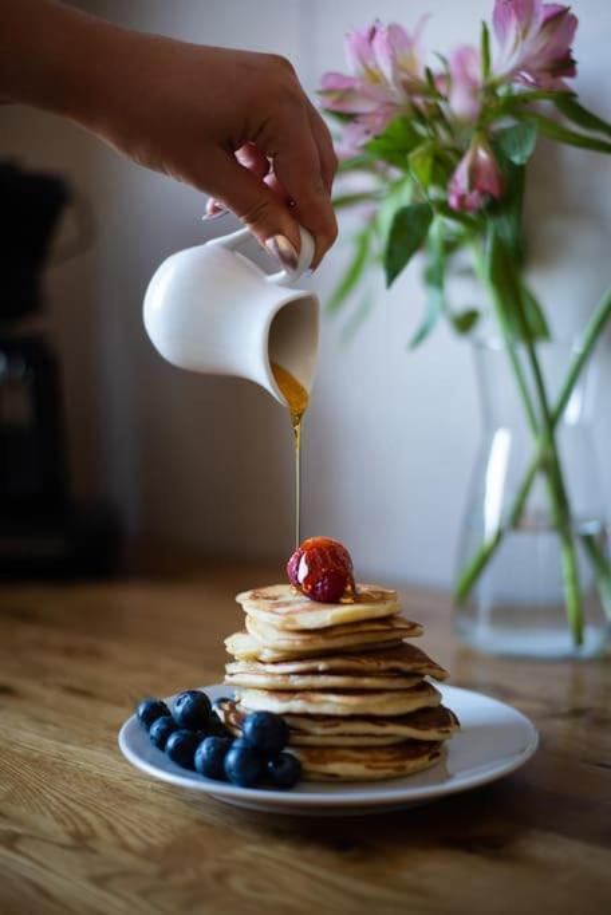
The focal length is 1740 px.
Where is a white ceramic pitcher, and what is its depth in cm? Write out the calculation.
Pixel: (233, 314)
Edges: (148, 287), (316, 339)
Span in pixels = sqrt((316 - 148)^2 + (339 - 287)^2) = 176 px
Physical span ≈ 8.5 cm
Distance = focal length * physical span / span in pixels = 1740 * 8.5 / 176 = 84.0 cm
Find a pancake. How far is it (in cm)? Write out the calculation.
Pixel: (354, 726)
Edges: (223, 721), (456, 729)
Span in pixels = sqrt((456 - 223)^2 + (729 - 721)^2) = 233 px
Physical span ≈ 10.4 cm
Distance = focal length * physical span / span in pixels = 1740 * 10.4 / 233 = 77.7 cm
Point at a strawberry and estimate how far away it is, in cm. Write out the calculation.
Pixel: (322, 570)
Edges: (296, 549), (353, 592)
Span in pixels = sqrt((353 - 296)^2 + (592 - 549)^2) = 71 px
Physical span ≈ 3.3 cm
Distance = focal length * physical span / span in pixels = 1740 * 3.3 / 71 = 80.9 cm
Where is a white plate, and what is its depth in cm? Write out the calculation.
Pixel: (453, 773)
Edges: (136, 765), (533, 749)
Span in pixels = sqrt((533 - 136)^2 + (765 - 749)^2) = 397 px
Physical span ≈ 17.8 cm
Distance = focal length * physical span / span in pixels = 1740 * 17.8 / 397 = 78.0 cm
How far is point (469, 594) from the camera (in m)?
1.103
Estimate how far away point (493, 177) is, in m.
0.958
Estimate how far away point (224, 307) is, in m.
0.827
